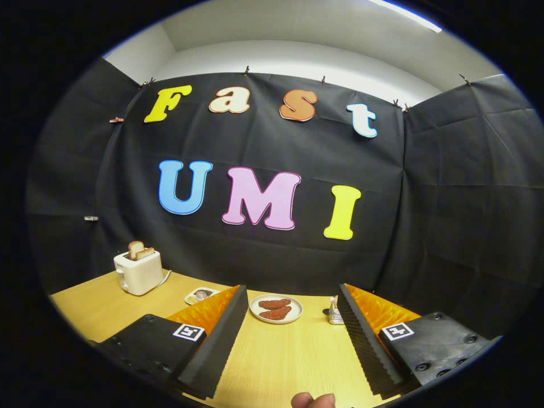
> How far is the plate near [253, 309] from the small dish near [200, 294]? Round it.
22 cm
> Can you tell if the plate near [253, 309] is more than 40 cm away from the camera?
yes
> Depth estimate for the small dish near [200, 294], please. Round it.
60 cm
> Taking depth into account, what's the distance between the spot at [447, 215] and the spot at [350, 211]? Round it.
49 cm
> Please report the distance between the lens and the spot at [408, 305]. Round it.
60 cm
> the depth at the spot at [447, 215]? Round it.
54 cm
